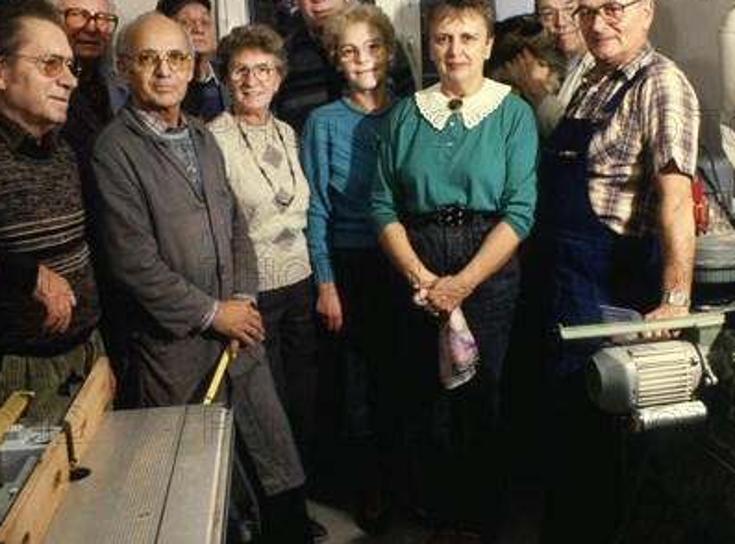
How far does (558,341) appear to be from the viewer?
2217mm

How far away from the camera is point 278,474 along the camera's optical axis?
234 cm

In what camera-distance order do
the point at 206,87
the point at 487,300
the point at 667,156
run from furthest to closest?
1. the point at 206,87
2. the point at 487,300
3. the point at 667,156

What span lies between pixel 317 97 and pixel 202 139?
699 millimetres

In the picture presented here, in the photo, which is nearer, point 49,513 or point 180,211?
point 49,513

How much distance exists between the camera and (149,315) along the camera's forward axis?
7.00 ft

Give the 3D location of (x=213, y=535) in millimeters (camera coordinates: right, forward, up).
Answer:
(-214, 1287, -367)

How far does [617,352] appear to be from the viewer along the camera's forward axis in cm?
154

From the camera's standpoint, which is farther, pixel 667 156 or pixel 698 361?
pixel 667 156

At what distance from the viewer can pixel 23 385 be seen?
1.89 m

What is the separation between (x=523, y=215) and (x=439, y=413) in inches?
23.0

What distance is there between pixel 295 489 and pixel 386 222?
73cm

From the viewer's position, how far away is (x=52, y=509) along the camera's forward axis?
1318 mm

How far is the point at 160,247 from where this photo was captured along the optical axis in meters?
2.13

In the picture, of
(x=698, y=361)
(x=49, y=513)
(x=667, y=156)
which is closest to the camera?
(x=49, y=513)

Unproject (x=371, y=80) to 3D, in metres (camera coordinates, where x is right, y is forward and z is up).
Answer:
(0.01, 2.50, 0.54)

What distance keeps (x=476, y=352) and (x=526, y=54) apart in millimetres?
1084

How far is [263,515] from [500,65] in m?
1.59

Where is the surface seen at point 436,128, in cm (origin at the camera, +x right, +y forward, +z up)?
(18, 229, 37)

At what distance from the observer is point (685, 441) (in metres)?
1.89

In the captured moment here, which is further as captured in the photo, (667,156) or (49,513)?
(667,156)

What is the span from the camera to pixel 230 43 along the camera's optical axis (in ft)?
7.90

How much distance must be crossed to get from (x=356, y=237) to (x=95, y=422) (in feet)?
3.64
